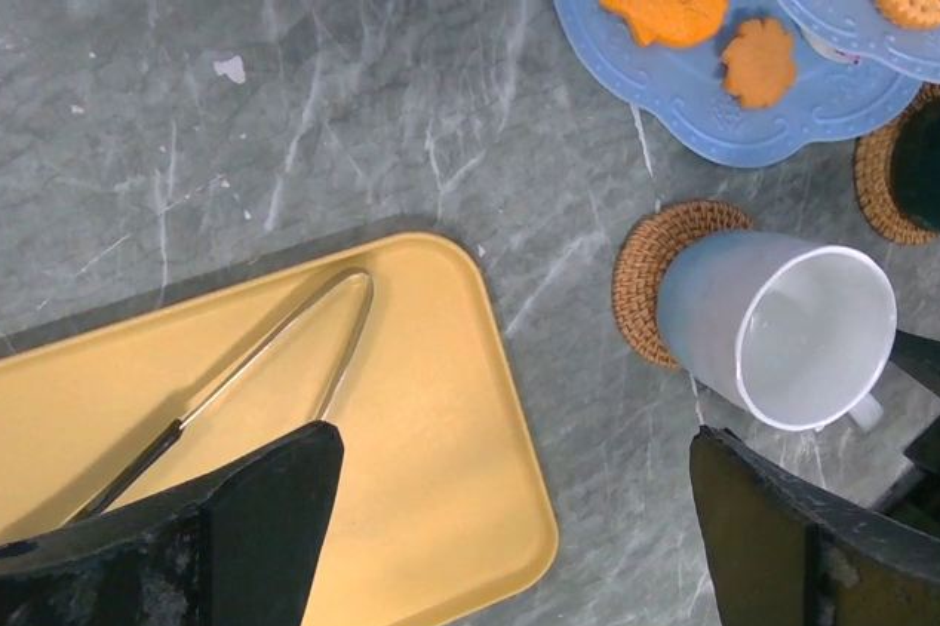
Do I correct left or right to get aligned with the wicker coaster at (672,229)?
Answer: right
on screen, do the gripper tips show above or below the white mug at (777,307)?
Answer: below
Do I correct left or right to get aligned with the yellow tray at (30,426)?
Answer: left
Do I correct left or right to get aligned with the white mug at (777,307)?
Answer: right
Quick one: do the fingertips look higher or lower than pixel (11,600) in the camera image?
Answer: higher
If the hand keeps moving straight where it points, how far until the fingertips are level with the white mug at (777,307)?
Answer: 16.8 centimetres
